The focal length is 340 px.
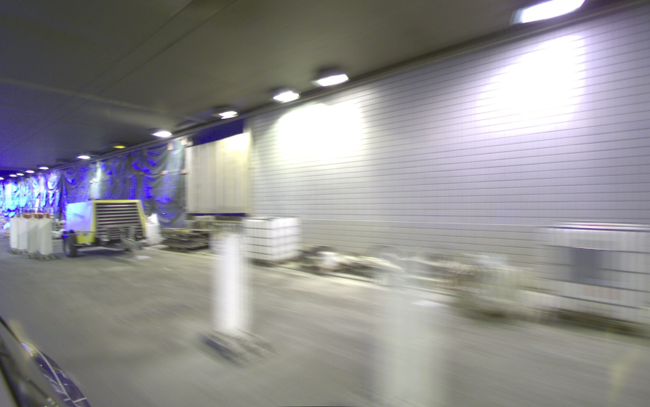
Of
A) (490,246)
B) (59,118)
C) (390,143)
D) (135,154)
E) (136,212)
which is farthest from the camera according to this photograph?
(135,154)

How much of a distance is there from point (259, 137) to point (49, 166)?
21.8m

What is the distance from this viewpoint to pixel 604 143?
5.08 meters

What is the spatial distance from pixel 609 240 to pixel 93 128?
50.2 ft

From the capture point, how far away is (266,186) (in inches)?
401

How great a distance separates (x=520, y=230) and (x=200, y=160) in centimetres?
1055

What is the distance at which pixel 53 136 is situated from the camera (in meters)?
14.1

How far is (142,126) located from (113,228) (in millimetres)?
4520

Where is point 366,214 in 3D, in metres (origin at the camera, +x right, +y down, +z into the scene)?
(1.08, 0.27, 7.88)

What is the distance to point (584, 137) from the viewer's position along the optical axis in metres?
5.23

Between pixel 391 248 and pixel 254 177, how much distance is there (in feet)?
17.3

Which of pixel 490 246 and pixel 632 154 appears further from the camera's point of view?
pixel 490 246

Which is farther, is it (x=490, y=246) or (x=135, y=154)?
(x=135, y=154)

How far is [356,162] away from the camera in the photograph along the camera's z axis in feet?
26.4

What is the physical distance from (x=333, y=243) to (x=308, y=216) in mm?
1119

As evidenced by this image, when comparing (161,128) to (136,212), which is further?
(161,128)

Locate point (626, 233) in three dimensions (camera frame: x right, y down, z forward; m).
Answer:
(3.43, 0.34, 3.79)

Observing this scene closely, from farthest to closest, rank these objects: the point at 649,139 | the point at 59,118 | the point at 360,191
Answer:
the point at 59,118, the point at 360,191, the point at 649,139

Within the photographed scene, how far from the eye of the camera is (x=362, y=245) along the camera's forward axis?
7.84 m

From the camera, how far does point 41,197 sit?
25964 millimetres

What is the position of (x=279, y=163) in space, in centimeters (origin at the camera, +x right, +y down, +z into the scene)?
(-120, -108, 986)

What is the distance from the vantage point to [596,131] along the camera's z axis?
16.9 ft

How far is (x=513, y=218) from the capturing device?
19.3 ft
